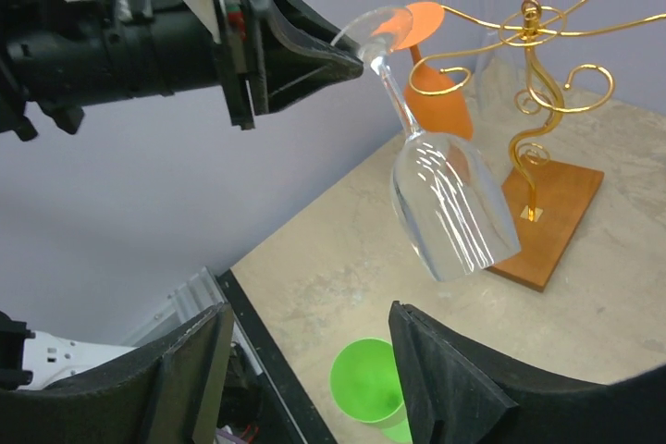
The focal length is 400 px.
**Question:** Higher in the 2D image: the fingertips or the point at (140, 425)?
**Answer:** the fingertips

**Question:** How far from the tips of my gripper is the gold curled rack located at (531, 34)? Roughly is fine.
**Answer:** 15 in

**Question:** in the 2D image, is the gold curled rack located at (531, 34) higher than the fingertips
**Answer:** yes

